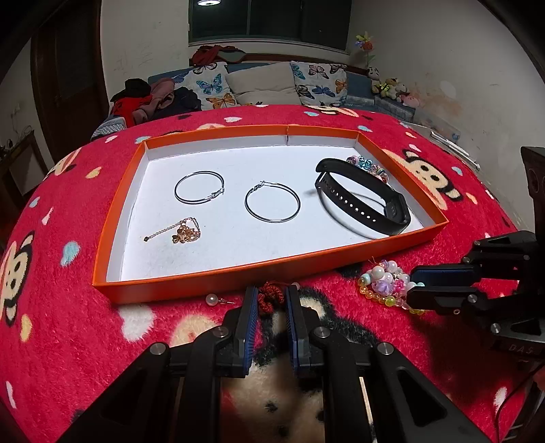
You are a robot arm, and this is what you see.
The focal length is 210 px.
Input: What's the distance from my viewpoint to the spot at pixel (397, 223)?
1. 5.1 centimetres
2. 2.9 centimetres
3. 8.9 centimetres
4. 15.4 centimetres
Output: 4
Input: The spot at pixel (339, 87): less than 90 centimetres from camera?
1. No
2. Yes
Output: 1
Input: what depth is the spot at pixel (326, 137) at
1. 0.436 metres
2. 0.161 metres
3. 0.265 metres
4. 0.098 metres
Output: 3
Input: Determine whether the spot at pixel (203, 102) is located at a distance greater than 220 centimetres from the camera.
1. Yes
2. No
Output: 2
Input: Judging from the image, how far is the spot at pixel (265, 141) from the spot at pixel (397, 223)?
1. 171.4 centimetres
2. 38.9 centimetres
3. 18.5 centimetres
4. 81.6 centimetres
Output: 3
